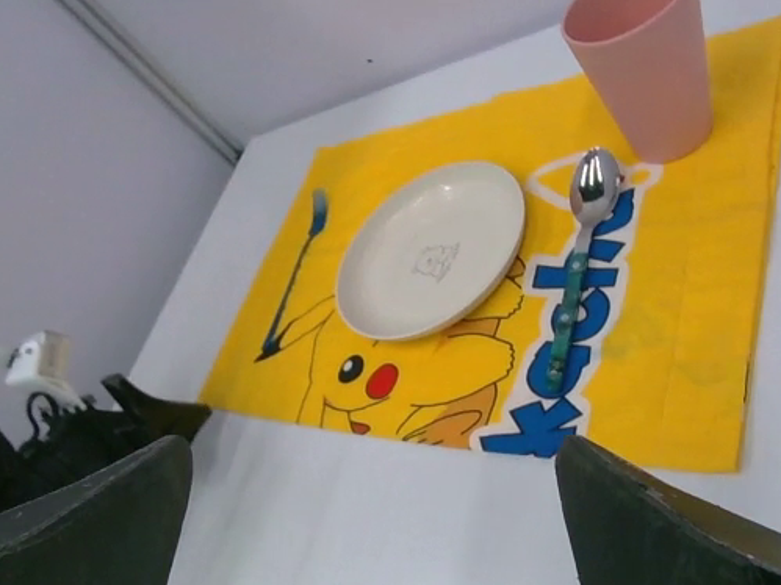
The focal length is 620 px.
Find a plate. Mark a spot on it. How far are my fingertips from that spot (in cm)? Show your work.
Where the fingertips would meet: at (372, 448), depth ≈ 14.9 cm
Plate: at (431, 254), depth ≈ 58.0 cm
Forward = object depth − fingertip depth = 58.0 − 14.9 = 43.1 cm
Right of the fingertips ≈ 4.4 cm
Down from the fingertips ≈ -12.5 cm
Straight-line distance = √(forward² + right² + down²) = √(43.1² + 4.4² + (-12.5)²) = 45.1 cm
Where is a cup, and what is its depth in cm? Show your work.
Position in the image: (633, 35)
Edges: (587, 77), (706, 65)
Apparent size = √((706 − 587)² + (77 − 65)²) = 120 px
Actual size ≈ 8.0 cm
Depth = focal length × actual size ÷ apparent size = 620 × 8.0 ÷ 120 = 41.3 cm
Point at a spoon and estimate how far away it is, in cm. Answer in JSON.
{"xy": [598, 179], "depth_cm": 47.9}
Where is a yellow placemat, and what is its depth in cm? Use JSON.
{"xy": [661, 355], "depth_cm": 39.9}
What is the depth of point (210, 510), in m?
0.591
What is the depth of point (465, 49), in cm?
73.0
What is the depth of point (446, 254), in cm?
56.7
